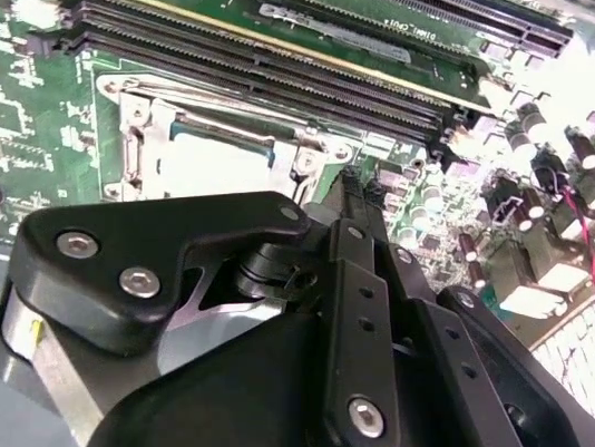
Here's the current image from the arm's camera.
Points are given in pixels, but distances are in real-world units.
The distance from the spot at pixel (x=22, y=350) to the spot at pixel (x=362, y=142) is 0.14 meters.
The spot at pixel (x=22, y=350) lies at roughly 0.08 meters from the camera.
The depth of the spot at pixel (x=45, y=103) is 0.18 meters.
